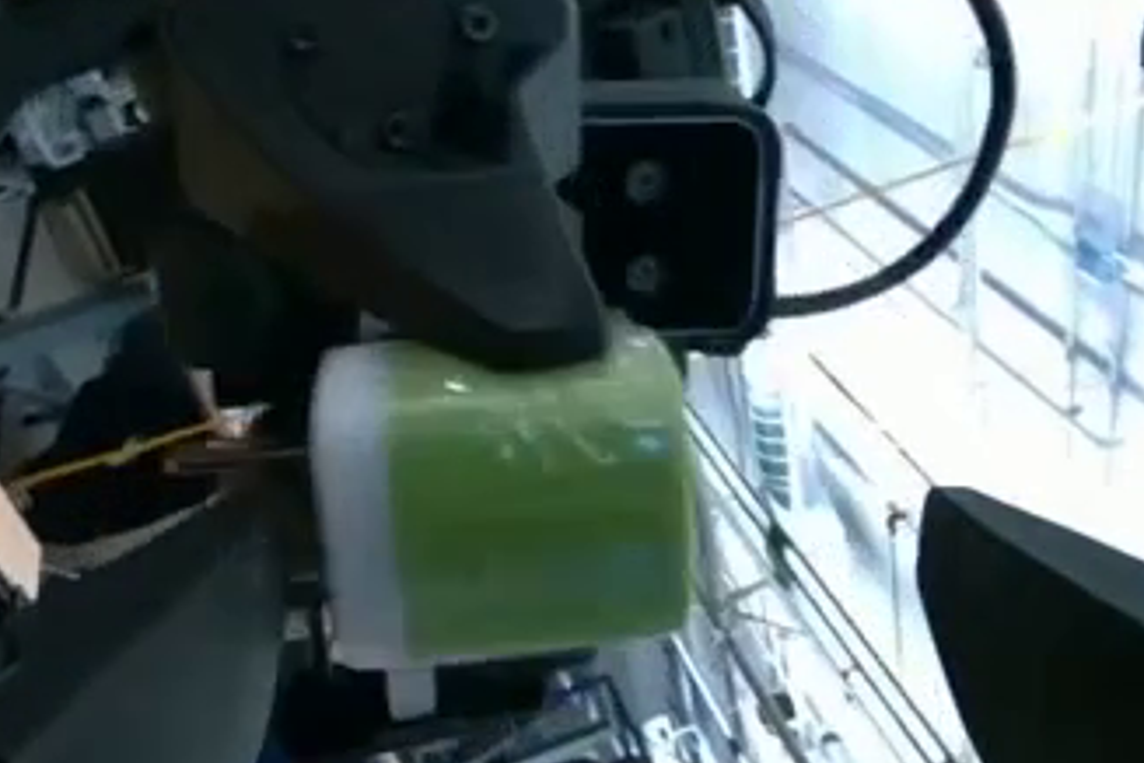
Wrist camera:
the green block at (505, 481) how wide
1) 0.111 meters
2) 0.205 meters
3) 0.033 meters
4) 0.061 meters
3
